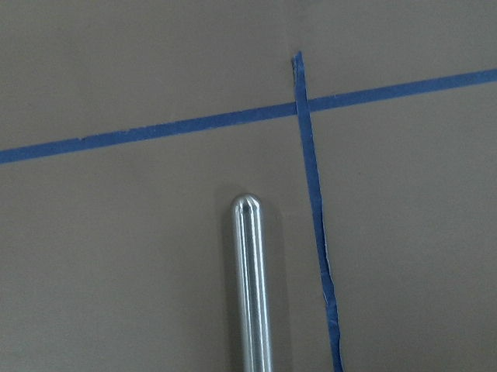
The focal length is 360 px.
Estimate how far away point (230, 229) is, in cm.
28.3
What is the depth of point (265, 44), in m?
0.27
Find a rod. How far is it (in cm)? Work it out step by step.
Position in the image: (247, 212)
Edges: (238, 284), (265, 282)
Span in pixels = sqrt((265 - 238)^2 + (284 - 282)^2) = 27 px
Physical span: about 2.1 cm
Distance from the camera = focal length * physical span / span in pixels = 360 * 2.1 / 27 = 28.0 cm
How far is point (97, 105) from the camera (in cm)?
26.3
